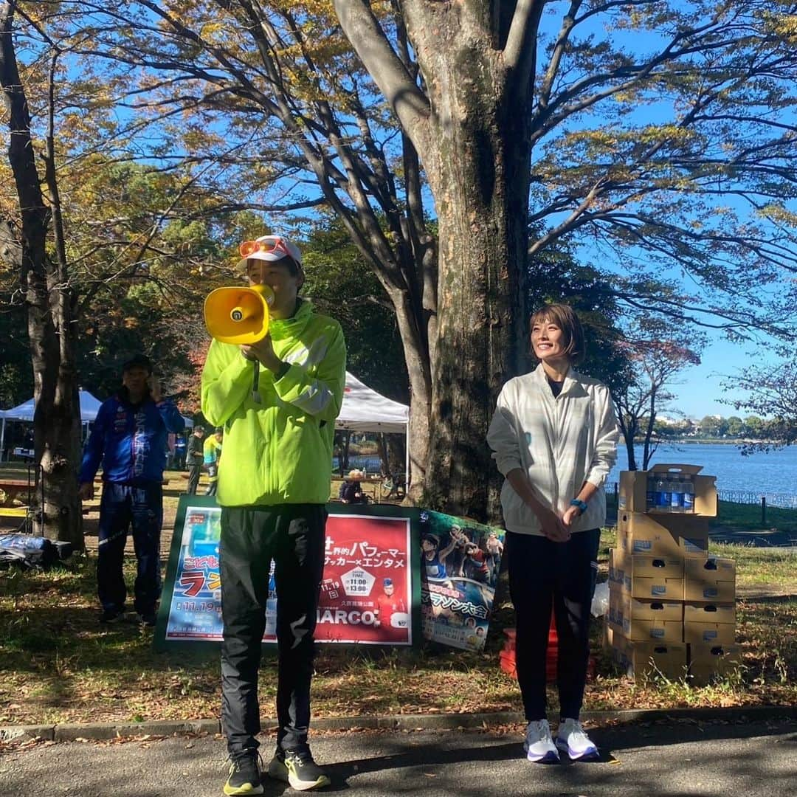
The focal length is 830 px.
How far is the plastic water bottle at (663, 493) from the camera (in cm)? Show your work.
Edges: (664, 478), (663, 512)
Physical size ≈ 19.1 cm
Apparent size = √((664 − 663)² + (512 − 478)²) = 34 px
Depth = focal length × physical size ÷ apparent size = 830 × 19.1 ÷ 34 = 466.3 cm
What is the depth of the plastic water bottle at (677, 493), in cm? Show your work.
Edges: (677, 477), (676, 512)
Physical size ≈ 19.6 cm
Apparent size = √((677 − 676)² + (512 − 477)²) = 35 px
Depth = focal length × physical size ÷ apparent size = 830 × 19.6 ÷ 35 = 464.8 cm
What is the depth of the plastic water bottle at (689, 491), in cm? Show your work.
Edges: (689, 474), (687, 513)
Physical size ≈ 21.8 cm
Apparent size = √((689 − 687)² + (513 − 474)²) = 39 px
Depth = focal length × physical size ÷ apparent size = 830 × 21.8 ÷ 39 = 463.9 cm
